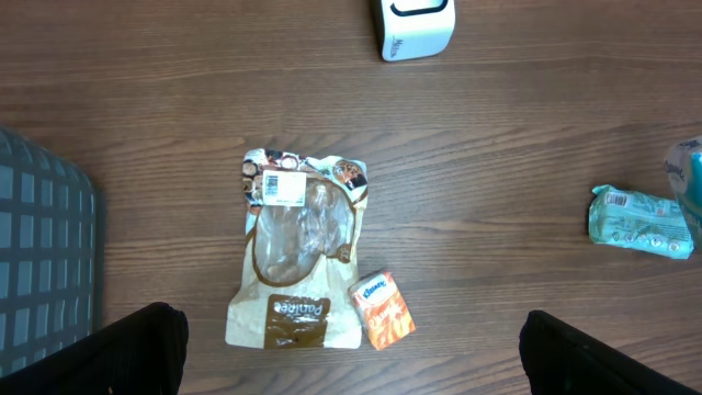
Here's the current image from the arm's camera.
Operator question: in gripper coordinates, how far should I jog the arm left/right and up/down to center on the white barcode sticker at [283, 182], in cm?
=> left by 8.0 / down by 9.2
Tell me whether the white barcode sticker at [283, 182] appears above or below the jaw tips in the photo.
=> above
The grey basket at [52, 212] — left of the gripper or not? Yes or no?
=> yes
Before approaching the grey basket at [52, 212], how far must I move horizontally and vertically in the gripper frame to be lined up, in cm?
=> left by 26.6 / down by 7.6
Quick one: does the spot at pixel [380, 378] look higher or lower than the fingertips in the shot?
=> lower
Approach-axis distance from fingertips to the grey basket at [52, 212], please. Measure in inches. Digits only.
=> 8.0
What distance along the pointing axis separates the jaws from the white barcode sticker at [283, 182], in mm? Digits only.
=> 305
